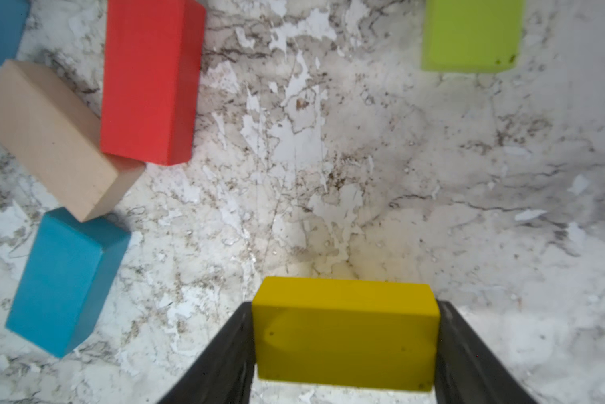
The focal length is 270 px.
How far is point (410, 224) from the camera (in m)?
0.12
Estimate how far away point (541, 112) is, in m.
0.11
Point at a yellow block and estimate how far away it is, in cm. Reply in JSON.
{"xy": [337, 332], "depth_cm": 8.3}
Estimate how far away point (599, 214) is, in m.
0.11
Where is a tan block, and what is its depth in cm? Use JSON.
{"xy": [41, 122], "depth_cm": 10.7}
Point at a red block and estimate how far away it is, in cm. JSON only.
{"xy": [156, 20], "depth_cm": 9.8}
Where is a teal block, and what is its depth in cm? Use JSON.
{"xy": [76, 255], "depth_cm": 11.4}
